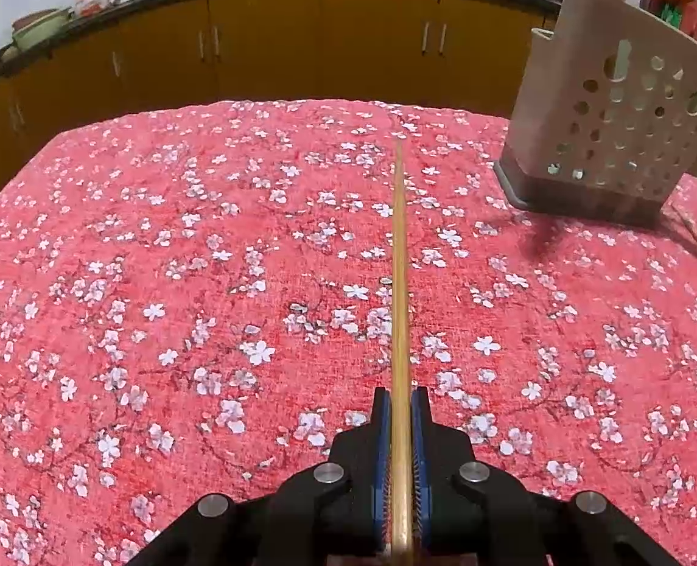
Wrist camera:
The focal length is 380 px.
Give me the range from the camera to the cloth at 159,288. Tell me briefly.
Its depth is about 16.6 cm.
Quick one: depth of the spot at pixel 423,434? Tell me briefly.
It's about 8.6 cm away.
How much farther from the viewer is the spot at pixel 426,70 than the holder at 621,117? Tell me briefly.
by 98.3 cm
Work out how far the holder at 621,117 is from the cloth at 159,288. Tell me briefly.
Estimated: 26.2 cm.
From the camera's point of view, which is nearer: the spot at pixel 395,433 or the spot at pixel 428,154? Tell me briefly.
Closer: the spot at pixel 395,433
